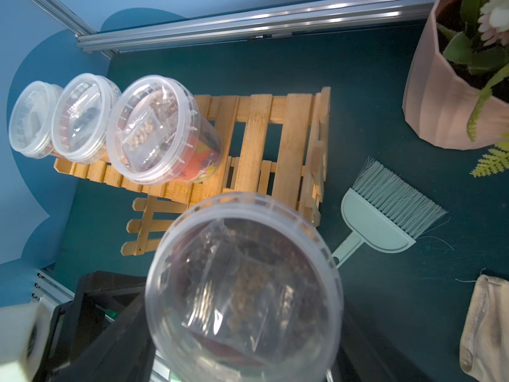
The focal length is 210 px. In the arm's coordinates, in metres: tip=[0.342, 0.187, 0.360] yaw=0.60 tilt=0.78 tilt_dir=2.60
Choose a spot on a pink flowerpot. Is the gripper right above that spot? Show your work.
Pink flowerpot: pixel (456, 99)
Spot straight below the gripper: (305, 249)
Error right in the image: about 0.181 m
Error up in the image: about 0.161 m
Image right, in the arm's axes = (cos(yaw), sin(yaw)) = (cos(0.60), sin(0.60)) = (0.825, 0.565)
Image up, in the arm's axes = (-sin(yaw), cos(yaw)) = (-0.565, 0.825)
Move = error right * image right + error up * image up = 0.181 * (0.825, 0.565) + 0.161 * (-0.565, 0.825) = (0.058, 0.235) m
Target = tip + move = (0.342, 0.187) + (0.058, 0.235) = (0.400, 0.422) m
Length of the move = sqrt(0.058^2 + 0.235^2) = 0.242 m
Lined up (within 0.02 m)? 0.242 >= 0.02, so no
